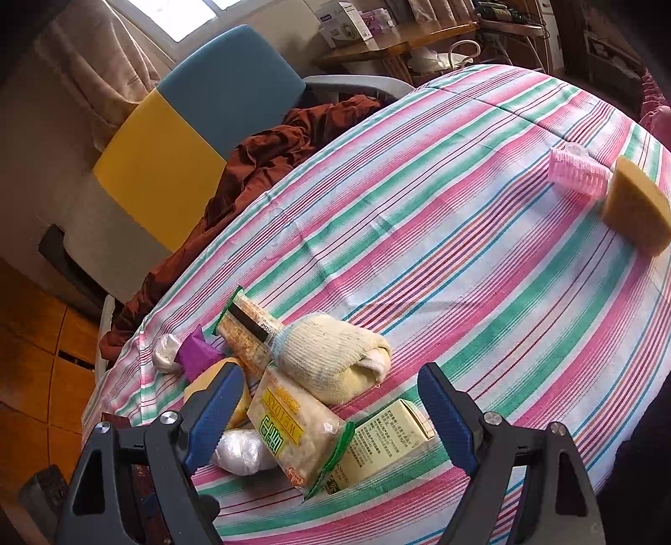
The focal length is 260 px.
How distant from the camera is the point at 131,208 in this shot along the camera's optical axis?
2.225 ft

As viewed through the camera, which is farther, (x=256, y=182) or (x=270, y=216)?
(x=256, y=182)

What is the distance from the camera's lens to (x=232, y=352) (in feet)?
0.832

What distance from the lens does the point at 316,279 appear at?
245 millimetres

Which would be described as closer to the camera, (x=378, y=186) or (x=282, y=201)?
(x=378, y=186)

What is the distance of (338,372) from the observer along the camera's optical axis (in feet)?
0.483

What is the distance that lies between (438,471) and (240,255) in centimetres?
31.7

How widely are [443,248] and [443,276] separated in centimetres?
2.6

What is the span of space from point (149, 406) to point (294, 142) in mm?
567

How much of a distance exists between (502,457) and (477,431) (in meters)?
0.014

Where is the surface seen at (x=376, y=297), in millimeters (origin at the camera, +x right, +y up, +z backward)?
(38, -4, -206)

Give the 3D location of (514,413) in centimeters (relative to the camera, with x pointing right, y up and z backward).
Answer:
(11.5, -7.5, -11.7)

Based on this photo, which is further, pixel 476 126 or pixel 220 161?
pixel 220 161

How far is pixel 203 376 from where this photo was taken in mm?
214

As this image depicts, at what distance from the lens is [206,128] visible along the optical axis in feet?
2.069

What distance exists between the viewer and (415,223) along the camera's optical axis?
21.7 centimetres

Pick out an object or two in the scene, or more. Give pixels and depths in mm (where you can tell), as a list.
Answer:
- snack pack (294, 436): 133 mm
- rolled glove (331, 356): 154 mm
- pink roll (581, 176)
- small carton (386, 440): 124 mm

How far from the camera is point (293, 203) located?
317 mm
